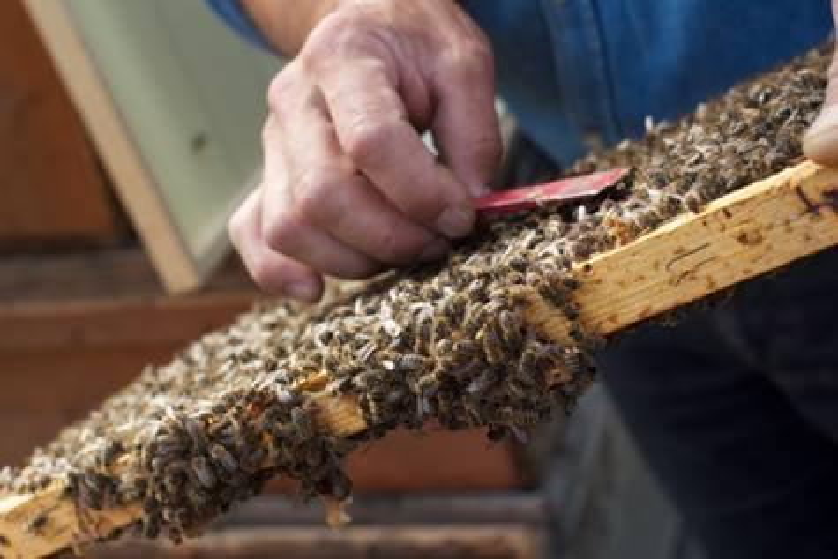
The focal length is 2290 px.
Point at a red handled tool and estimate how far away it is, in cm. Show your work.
Pixel: (547, 193)
Endpoints: (477, 208), (627, 173)
Size in the image = √((627 − 477)² + (208 − 173)²) = 154 px
Actual size ≈ 6.3 cm
Depth = focal length × actual size / size in the image = 2290 × 6.3 / 154 = 93.7 cm
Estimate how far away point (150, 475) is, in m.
0.892
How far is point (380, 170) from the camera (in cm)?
95.3
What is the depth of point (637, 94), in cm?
112.8
